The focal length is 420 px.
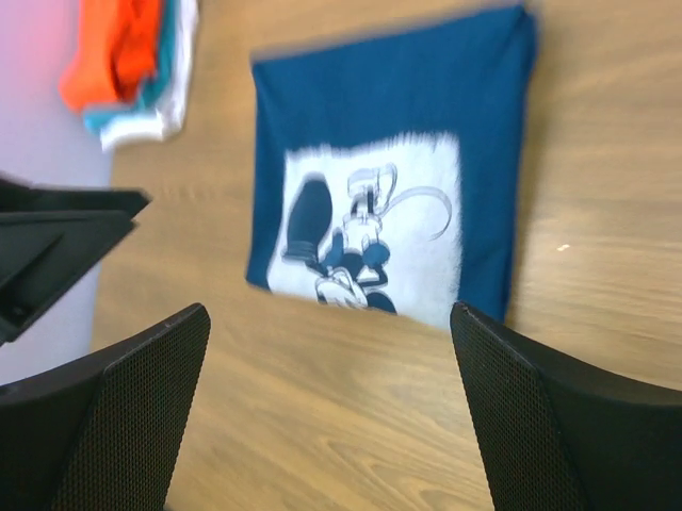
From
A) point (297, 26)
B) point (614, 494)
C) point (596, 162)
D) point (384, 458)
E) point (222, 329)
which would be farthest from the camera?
point (222, 329)

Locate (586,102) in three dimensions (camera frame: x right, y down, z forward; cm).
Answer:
(14.4, -9.2, 24.5)

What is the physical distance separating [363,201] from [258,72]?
0.144 m

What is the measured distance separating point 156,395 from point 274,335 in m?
0.299

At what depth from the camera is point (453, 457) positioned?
28.6cm

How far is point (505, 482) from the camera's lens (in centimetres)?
10.1

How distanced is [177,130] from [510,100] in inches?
17.39

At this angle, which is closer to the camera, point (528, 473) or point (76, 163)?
point (528, 473)

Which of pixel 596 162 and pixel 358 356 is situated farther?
pixel 358 356

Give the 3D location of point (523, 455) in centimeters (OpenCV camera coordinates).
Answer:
(3.9, 4.3, 9.0)

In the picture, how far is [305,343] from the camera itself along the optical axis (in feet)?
1.243

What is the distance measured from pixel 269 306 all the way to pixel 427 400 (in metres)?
0.183

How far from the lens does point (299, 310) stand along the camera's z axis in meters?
0.385

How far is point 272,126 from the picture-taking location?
1.170ft

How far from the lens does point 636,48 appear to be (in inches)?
9.09

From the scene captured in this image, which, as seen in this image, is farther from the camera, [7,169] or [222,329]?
[7,169]

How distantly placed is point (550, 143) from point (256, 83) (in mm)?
231

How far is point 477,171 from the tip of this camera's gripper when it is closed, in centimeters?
15.0

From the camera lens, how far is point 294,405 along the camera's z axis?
1.256ft

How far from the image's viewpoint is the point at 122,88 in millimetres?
495

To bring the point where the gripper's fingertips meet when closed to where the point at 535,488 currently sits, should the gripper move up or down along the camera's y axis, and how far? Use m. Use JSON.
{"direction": "down", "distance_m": 0.027}

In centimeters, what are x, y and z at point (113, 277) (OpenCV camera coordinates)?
(-35.6, 3.0, 64.2)

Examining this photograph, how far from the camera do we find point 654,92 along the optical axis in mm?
225

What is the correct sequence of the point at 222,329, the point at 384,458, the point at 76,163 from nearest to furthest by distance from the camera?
the point at 384,458 → the point at 222,329 → the point at 76,163

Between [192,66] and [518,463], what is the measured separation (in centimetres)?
57.2

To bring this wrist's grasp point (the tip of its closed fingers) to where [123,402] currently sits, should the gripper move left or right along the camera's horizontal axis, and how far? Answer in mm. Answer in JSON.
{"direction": "left", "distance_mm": 43}

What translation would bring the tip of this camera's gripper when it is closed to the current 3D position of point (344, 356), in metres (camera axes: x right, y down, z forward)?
(0.007, 0.062, 0.200)
